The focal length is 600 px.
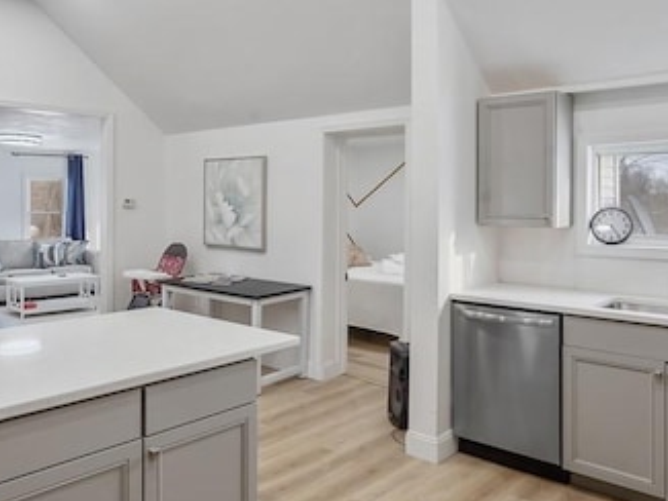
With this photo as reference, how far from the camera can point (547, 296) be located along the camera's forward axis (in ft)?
11.2

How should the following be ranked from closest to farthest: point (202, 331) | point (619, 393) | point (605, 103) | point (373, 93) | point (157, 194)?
1. point (202, 331)
2. point (619, 393)
3. point (605, 103)
4. point (373, 93)
5. point (157, 194)

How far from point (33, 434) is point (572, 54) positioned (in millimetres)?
3219

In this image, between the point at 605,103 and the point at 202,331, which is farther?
the point at 605,103

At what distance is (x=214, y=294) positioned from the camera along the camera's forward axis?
4825 millimetres

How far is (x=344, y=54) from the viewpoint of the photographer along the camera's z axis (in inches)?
161

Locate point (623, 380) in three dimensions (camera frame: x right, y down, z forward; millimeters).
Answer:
(1372, 608, 2959)

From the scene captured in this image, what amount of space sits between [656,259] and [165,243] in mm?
4540

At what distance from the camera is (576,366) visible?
3.10 meters

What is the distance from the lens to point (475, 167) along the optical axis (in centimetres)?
366

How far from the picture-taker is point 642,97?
135 inches

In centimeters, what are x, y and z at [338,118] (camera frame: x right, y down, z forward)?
(3, -107, 471)

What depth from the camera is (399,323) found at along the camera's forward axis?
18.8 feet

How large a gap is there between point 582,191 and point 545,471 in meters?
1.60

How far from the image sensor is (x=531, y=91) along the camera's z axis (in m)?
3.55

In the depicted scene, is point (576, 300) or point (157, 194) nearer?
point (576, 300)

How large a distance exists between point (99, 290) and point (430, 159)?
12.8 feet

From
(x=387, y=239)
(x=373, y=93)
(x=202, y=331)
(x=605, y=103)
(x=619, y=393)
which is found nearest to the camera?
(x=202, y=331)

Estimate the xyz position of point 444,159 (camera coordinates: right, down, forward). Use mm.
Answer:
(619, -523, 3359)

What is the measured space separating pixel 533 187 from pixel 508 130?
0.37 meters

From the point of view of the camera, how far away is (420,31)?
10.9ft

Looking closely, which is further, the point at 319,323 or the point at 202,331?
the point at 319,323

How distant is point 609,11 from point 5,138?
753cm
